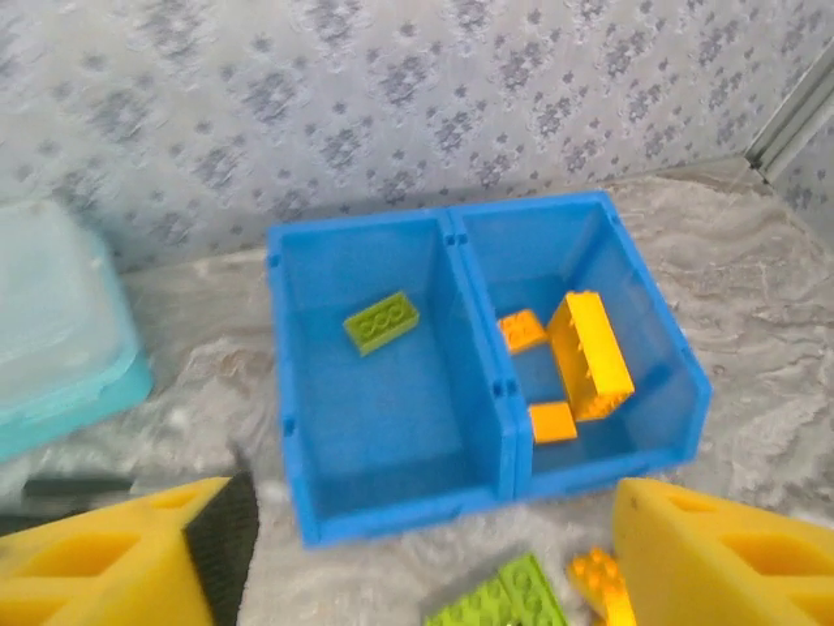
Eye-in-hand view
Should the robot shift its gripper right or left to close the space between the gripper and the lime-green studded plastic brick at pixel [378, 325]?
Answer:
Left.
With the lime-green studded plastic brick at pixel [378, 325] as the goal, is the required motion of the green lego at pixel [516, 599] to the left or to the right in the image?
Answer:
Left.
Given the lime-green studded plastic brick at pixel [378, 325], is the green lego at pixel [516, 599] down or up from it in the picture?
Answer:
Down.
